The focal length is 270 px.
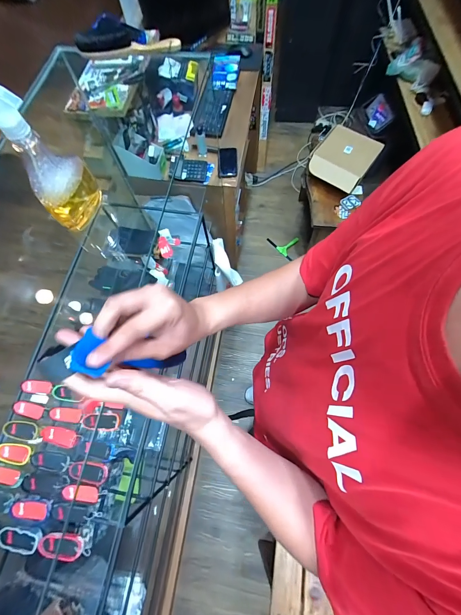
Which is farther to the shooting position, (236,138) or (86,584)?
(236,138)

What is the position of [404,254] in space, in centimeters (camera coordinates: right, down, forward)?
(14.7, -4.5, 22.9)

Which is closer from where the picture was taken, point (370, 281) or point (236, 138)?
point (370, 281)

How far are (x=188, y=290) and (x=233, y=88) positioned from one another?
3.013ft

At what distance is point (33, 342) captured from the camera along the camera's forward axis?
163.8 cm

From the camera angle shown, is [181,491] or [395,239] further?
[181,491]

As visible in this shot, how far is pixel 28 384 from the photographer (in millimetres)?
662

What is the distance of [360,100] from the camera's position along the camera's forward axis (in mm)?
1822

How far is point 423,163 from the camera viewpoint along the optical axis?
24.3 centimetres

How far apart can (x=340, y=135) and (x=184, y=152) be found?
76.0cm

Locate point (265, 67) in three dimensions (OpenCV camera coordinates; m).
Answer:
(0.175, -1.216, 1.377)

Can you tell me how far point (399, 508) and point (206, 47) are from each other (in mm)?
1745

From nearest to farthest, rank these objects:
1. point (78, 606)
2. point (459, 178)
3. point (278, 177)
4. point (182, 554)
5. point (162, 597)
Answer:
1. point (459, 178)
2. point (78, 606)
3. point (162, 597)
4. point (182, 554)
5. point (278, 177)

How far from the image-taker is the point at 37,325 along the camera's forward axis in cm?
163.5

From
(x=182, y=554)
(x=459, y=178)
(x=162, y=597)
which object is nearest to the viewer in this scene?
(x=459, y=178)

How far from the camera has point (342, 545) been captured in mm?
273

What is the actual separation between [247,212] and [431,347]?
5.920ft

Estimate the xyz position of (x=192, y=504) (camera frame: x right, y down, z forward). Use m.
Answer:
(-0.191, 0.977, 1.352)

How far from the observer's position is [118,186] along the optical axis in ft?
3.419

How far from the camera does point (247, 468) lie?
0.293 meters

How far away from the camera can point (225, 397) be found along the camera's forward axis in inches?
59.04

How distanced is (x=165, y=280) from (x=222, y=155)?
1.726 feet

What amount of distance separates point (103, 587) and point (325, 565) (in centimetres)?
81.2
